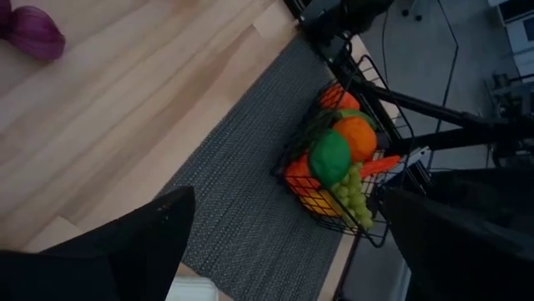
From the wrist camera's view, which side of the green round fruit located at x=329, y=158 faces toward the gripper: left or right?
Left.

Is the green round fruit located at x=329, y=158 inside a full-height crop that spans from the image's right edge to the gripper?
Yes.

